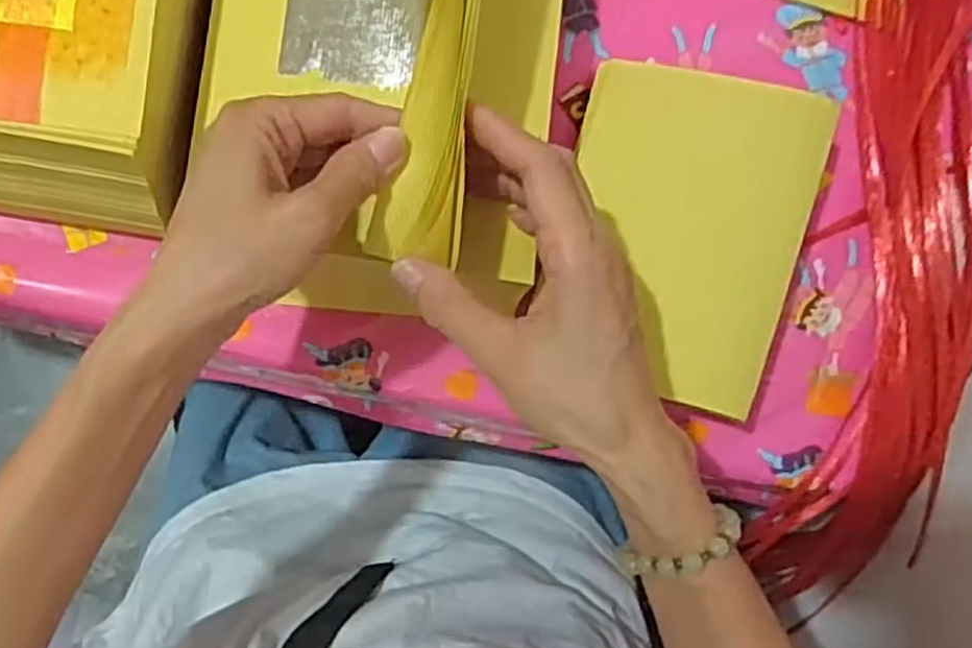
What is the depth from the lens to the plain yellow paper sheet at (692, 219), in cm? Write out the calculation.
Edges: (757, 81), (667, 400)
True span across the view: about 16.8 cm
Span in pixels = sqrt((757 - 667)^2 + (400 - 81)^2) = 331 px
Focal length: about 810 px
Distance = focal length * true span / span in pixels = 810 * 16.8 / 331 = 41.1 cm
